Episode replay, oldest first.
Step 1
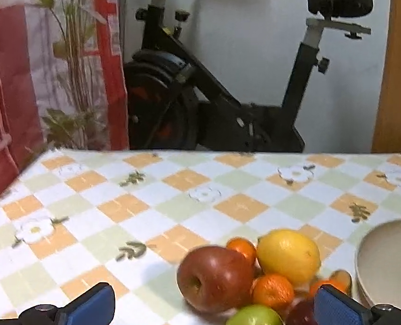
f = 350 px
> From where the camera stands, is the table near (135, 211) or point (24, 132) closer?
the table near (135, 211)
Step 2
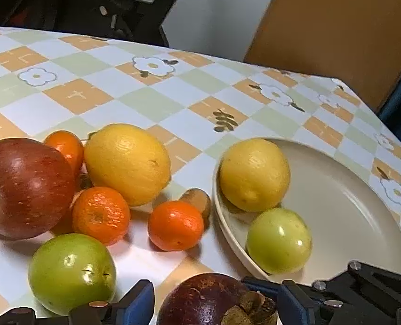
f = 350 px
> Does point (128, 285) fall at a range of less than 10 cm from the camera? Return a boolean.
false
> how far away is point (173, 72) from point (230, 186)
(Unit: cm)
approximately 23.6 cm
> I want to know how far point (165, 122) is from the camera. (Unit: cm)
approximately 35.3 cm
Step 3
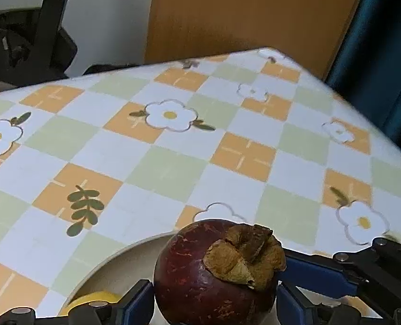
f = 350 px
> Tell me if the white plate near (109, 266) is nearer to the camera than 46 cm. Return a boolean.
true
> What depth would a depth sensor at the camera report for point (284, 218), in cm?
approximately 28.6 cm
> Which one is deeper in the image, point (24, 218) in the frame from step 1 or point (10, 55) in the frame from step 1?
point (10, 55) in the frame from step 1
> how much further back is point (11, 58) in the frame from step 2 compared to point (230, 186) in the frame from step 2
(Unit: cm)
approximately 10.1 cm
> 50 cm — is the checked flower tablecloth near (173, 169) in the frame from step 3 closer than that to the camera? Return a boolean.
true
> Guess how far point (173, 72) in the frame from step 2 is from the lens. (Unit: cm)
approximately 44.6 cm
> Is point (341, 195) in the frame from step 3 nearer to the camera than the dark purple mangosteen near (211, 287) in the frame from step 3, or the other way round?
the dark purple mangosteen near (211, 287) in the frame from step 3
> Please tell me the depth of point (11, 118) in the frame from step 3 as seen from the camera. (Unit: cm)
approximately 32.2 cm
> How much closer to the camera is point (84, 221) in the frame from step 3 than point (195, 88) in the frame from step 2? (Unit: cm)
18.1 cm
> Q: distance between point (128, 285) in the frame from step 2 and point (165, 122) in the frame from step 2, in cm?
approximately 18.9 cm
